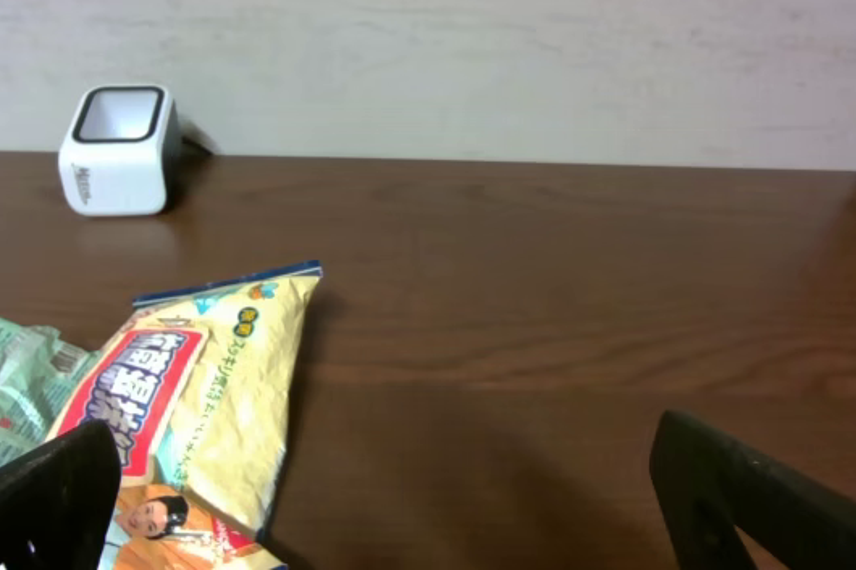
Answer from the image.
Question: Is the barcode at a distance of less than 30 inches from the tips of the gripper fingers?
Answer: yes

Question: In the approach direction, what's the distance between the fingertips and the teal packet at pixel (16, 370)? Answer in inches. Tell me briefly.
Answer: Estimated 6 inches.

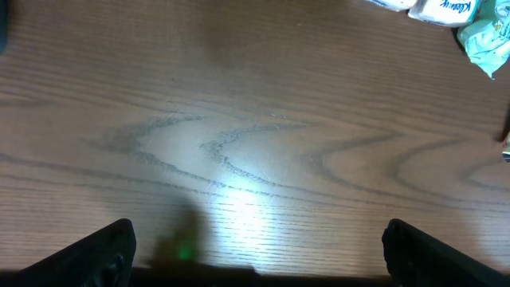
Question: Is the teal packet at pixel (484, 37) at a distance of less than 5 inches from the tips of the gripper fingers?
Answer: no

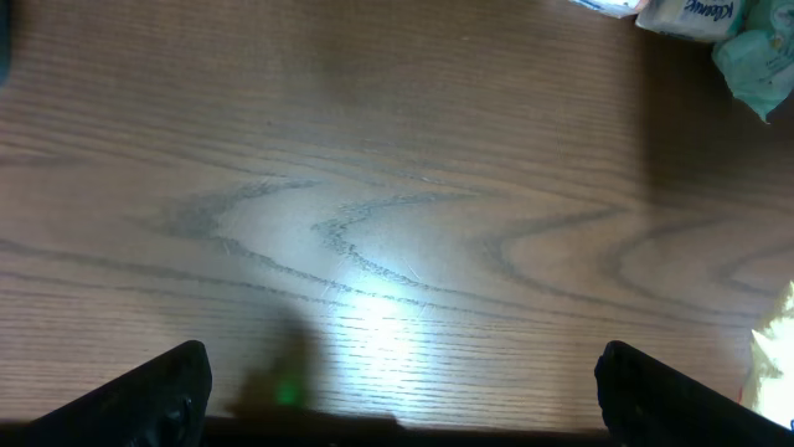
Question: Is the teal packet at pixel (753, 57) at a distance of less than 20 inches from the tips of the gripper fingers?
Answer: yes

